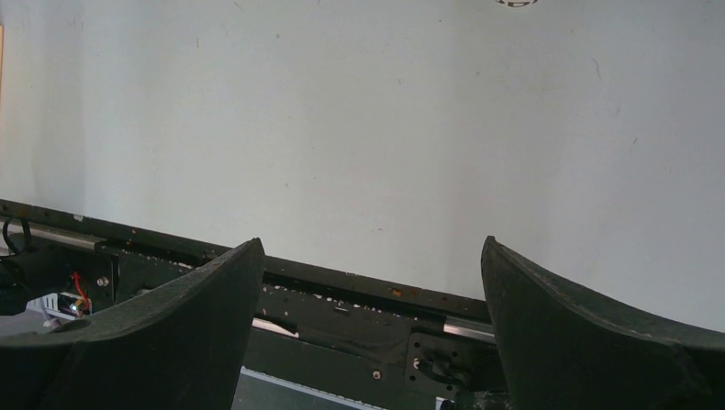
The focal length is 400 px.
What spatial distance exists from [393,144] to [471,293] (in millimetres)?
175

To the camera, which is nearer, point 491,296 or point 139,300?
point 139,300

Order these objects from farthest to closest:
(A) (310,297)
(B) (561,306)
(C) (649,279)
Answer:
1. (A) (310,297)
2. (C) (649,279)
3. (B) (561,306)

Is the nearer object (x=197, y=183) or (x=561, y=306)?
(x=561, y=306)

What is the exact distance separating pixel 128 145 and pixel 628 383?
1.911ft

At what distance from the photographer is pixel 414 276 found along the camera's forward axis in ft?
1.392

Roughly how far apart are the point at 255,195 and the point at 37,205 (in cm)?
37.1

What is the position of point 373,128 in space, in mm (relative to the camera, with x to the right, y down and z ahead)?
(12, -79, 412)

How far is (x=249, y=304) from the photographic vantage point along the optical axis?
0.133m

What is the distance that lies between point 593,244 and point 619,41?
0.595 ft

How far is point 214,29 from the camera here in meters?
0.453

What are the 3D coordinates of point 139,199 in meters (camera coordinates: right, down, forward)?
(-0.292, -0.007, 0.526)

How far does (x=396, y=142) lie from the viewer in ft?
1.334

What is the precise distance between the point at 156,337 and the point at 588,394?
84mm

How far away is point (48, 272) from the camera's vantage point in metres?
0.539

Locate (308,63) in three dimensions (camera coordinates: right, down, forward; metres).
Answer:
(-0.057, -0.151, 0.423)

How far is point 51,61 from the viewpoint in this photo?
1.760ft

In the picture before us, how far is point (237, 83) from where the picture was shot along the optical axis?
0.454m

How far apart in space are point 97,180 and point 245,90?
0.865ft

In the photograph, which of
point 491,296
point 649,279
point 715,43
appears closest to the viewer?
point 491,296

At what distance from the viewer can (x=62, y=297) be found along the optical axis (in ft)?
1.963

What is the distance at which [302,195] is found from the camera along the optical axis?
45.0 cm

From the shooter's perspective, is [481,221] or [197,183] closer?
[481,221]
